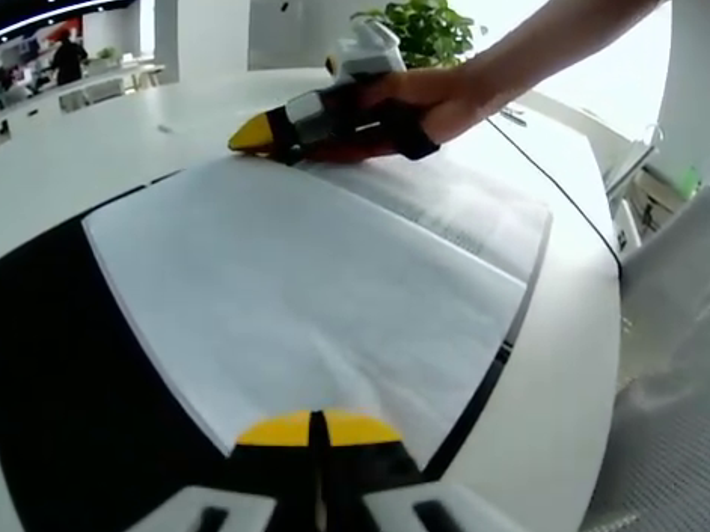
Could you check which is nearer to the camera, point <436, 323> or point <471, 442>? point <471, 442>
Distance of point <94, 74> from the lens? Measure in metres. approximately 2.34 m
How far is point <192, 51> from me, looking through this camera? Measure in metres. approximately 1.95 m
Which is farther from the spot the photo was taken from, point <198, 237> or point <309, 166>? point <309, 166>
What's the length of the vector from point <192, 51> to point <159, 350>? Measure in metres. approximately 2.88 m
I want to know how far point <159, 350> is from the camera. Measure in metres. approximately 0.13 m
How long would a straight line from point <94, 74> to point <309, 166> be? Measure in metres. approximately 4.34 m
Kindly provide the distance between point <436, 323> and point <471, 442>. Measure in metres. approximately 0.07 m
